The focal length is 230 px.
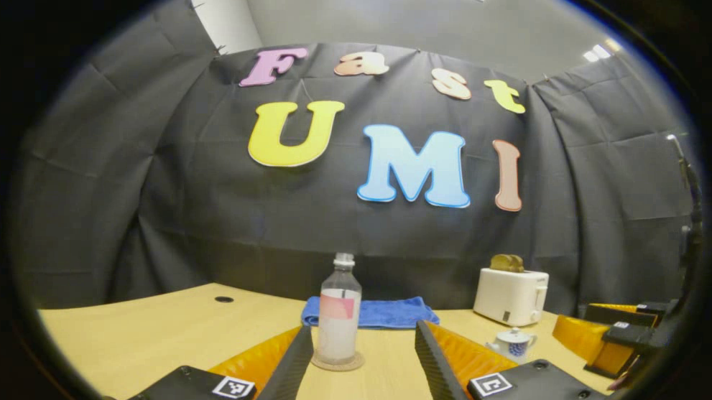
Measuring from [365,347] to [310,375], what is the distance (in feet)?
0.533

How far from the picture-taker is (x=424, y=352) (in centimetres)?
9.3

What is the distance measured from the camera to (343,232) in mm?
709

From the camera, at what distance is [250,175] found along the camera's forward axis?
2.470ft

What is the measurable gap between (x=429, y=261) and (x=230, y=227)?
2.264 feet

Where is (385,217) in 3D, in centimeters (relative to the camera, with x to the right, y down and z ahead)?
(9.3, 6.4, 71.9)

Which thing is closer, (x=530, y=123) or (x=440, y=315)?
(x=440, y=315)

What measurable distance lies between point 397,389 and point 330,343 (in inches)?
5.66

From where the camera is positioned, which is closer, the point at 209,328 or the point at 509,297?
the point at 209,328

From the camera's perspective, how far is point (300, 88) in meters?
0.867

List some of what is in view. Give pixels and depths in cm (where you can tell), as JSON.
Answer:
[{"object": "clear water bottle", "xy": [339, 308]}, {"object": "round coaster", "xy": [338, 361], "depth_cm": 29.6}]

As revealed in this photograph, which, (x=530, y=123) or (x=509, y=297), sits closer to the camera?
(x=509, y=297)

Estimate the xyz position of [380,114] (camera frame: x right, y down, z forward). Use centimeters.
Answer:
(9.2, -37.6, 82.5)

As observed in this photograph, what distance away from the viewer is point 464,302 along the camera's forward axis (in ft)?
2.158

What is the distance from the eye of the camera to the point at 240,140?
790mm

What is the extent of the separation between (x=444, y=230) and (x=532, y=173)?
55.0cm

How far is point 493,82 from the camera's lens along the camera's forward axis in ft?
3.022

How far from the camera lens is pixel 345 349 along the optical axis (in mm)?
306
